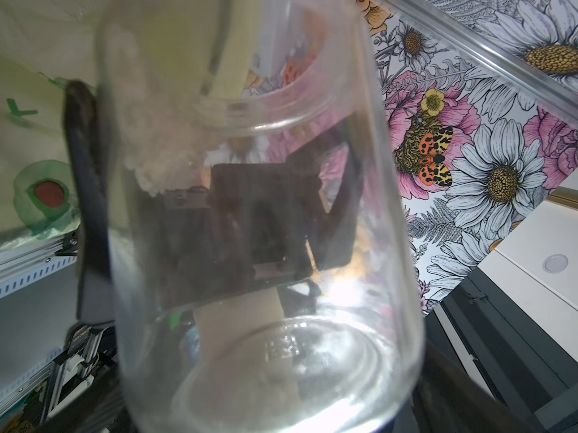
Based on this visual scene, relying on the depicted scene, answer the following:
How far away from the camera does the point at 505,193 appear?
717 mm

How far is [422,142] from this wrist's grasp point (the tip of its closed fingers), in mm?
760

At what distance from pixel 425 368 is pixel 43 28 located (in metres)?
0.288

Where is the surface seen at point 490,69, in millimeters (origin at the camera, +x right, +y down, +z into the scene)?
(512, -352, 616)

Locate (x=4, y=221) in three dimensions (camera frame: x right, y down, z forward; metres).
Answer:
(-0.131, 0.002, 0.110)

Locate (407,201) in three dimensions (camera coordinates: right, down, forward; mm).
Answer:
(369, -46, 762)

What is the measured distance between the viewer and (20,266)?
1.464 feet

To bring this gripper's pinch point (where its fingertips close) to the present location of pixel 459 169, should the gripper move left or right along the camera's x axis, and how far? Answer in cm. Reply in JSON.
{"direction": "right", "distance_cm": 49.5}

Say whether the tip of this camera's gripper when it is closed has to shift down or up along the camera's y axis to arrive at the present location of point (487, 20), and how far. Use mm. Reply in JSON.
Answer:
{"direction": "up", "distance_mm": 449}

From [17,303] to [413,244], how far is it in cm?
102.9

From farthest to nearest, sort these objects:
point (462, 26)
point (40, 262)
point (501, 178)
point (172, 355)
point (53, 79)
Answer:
point (501, 178) > point (462, 26) > point (40, 262) > point (53, 79) > point (172, 355)

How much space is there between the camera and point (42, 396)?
841 mm

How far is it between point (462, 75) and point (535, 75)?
0.151 meters

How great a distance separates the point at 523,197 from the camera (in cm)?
71.6

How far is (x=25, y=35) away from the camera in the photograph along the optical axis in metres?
0.161

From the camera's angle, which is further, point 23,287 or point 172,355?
point 23,287

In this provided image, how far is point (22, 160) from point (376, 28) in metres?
0.782

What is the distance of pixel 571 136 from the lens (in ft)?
2.132

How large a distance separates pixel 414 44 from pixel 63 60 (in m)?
0.755

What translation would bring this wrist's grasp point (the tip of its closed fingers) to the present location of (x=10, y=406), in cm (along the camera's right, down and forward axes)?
(-78.3, 45.5, 59.1)

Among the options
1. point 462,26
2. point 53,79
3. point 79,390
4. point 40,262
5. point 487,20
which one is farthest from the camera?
point 79,390

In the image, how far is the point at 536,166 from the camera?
0.684 meters

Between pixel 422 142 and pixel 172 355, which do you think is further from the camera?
pixel 422 142

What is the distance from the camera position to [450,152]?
69.8cm

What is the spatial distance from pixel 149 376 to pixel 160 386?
1.00 inches

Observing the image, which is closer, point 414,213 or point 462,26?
point 462,26

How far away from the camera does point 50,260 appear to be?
0.502m
